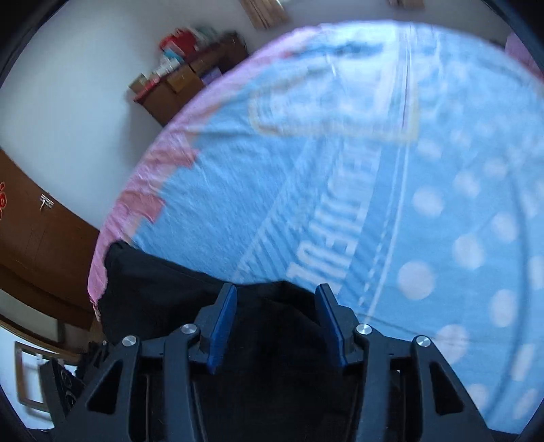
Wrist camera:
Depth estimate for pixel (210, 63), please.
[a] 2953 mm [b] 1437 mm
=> [b] 1437 mm
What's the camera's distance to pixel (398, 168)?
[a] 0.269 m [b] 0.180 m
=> [b] 0.180 m
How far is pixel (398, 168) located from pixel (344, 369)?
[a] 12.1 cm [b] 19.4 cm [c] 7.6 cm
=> [b] 19.4 cm
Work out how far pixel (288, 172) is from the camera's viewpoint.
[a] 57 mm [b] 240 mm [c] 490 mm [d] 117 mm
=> [b] 240 mm
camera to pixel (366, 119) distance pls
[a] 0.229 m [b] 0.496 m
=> [a] 0.229 m
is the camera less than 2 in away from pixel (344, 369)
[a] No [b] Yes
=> [a] No
